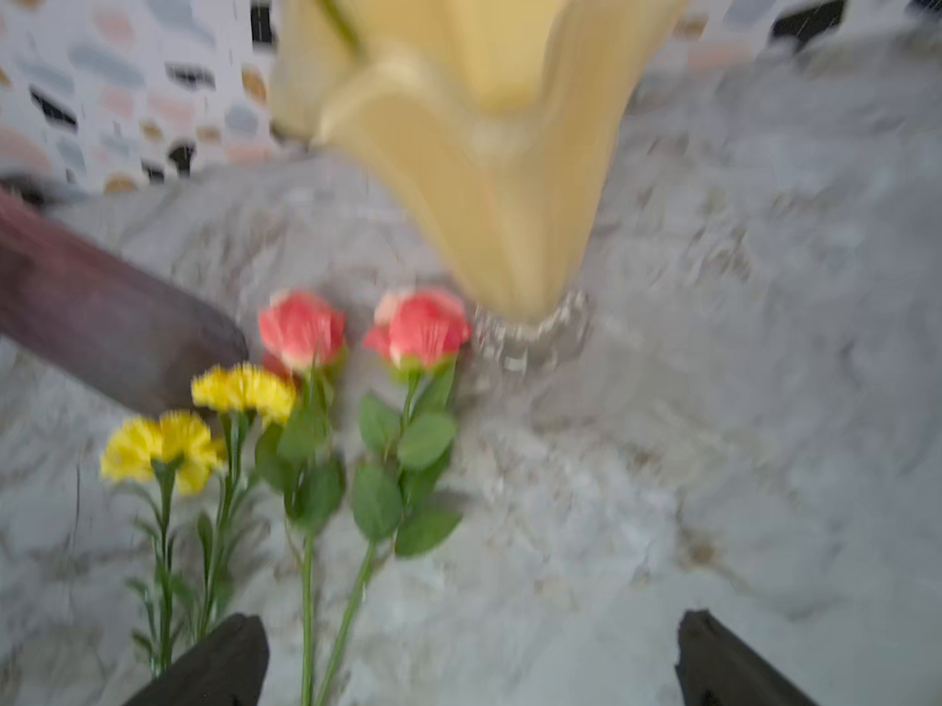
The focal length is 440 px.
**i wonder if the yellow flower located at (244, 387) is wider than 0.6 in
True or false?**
true

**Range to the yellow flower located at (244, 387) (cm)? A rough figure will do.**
About 32 cm from the camera.

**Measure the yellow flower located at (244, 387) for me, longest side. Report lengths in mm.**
close to 72 mm

